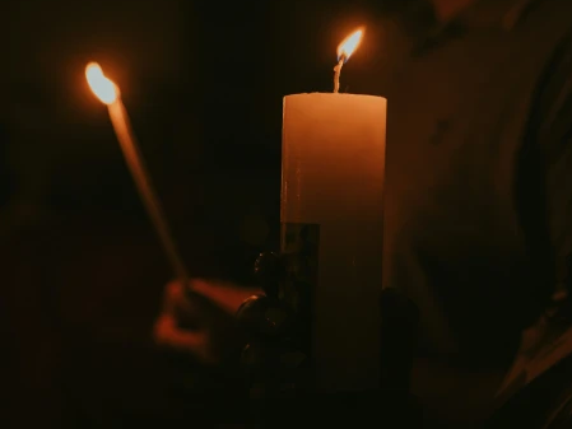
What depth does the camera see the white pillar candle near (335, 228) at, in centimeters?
91.0 cm

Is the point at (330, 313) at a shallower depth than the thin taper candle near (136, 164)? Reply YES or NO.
YES

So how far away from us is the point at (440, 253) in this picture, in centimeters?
113.3 cm

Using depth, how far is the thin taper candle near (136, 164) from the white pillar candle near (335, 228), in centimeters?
23.1 cm

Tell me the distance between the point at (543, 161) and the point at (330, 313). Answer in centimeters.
24.3 cm

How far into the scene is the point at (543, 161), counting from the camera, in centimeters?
107.3 cm

